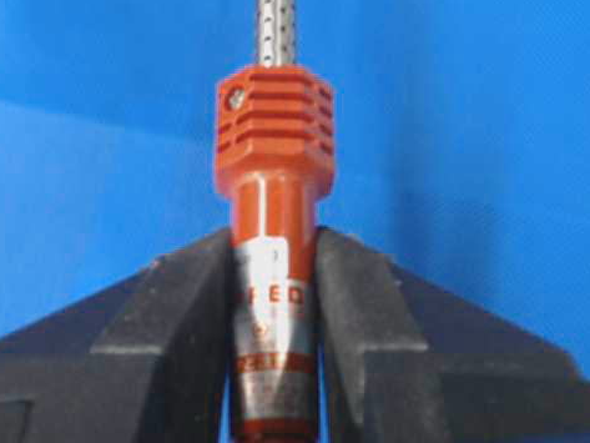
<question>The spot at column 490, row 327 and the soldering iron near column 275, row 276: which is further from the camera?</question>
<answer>the soldering iron near column 275, row 276</answer>
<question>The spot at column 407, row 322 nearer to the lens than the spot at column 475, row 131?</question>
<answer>yes</answer>
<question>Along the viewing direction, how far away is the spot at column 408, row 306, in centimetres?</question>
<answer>approximately 10.1 cm</answer>
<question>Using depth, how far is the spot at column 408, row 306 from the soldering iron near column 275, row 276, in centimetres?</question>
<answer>approximately 5.0 cm</answer>
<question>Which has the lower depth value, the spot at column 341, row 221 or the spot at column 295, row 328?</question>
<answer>the spot at column 295, row 328</answer>
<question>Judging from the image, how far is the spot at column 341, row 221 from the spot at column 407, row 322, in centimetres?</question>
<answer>approximately 12.0 cm</answer>
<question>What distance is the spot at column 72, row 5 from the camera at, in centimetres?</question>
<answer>approximately 24.1 cm</answer>
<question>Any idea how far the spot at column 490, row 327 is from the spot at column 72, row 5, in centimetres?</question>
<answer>approximately 18.8 cm</answer>
